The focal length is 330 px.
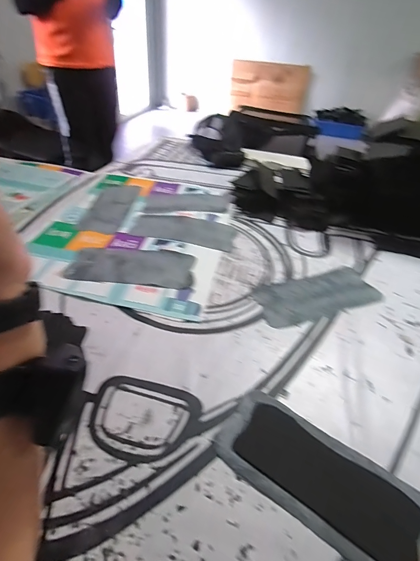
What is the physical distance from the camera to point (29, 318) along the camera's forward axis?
0.808 ft

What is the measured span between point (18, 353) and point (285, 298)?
42.7 centimetres

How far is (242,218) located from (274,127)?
3.647 feet

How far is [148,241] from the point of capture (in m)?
0.652

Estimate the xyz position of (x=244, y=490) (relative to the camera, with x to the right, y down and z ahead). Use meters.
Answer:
(0.036, 0.216, 0.356)

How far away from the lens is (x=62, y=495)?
13.49 inches

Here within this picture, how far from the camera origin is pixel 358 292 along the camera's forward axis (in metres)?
0.597

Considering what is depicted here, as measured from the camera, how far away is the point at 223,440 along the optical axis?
0.389 m

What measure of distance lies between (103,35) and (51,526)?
179.2 cm

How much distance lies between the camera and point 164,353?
0.473 meters

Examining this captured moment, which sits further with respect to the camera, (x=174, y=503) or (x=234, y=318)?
(x=234, y=318)

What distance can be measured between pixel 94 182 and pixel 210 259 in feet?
1.440

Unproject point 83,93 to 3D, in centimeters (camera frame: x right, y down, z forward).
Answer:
(-63.0, -93.0, 155.1)

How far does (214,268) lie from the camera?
2.030 ft

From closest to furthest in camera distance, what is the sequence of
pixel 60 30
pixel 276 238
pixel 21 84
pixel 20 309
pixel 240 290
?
pixel 20 309 → pixel 240 290 → pixel 276 238 → pixel 60 30 → pixel 21 84

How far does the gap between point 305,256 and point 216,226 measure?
205 mm

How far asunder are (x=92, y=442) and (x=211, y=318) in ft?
0.764

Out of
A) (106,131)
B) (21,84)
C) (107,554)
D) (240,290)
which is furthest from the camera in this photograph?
(21,84)

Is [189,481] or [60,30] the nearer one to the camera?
[189,481]

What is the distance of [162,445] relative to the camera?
38.3 centimetres

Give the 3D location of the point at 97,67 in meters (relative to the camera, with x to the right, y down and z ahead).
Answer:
(-0.549, -1.032, 1.504)

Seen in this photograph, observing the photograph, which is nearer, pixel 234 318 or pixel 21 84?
pixel 234 318

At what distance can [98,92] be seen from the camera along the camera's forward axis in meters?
1.591
